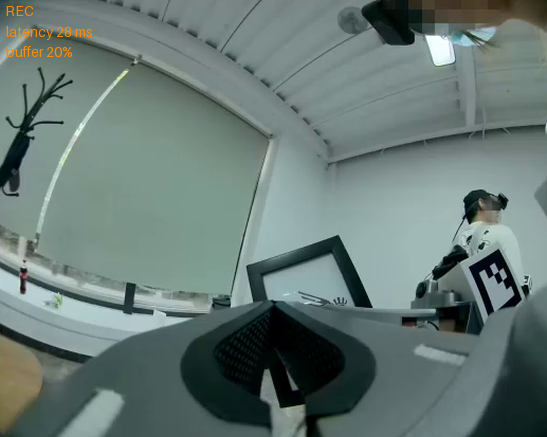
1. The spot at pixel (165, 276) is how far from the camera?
3.9 ft
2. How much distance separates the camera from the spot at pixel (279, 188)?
6.0 ft
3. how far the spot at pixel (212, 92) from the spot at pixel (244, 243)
5.7 ft
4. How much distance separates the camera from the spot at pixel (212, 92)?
4.8 ft
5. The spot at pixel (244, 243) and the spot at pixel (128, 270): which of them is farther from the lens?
the spot at pixel (244, 243)
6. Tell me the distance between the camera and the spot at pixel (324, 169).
8.3 ft
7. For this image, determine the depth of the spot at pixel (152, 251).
3.7 ft
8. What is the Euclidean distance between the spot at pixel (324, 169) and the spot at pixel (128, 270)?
9.3 ft
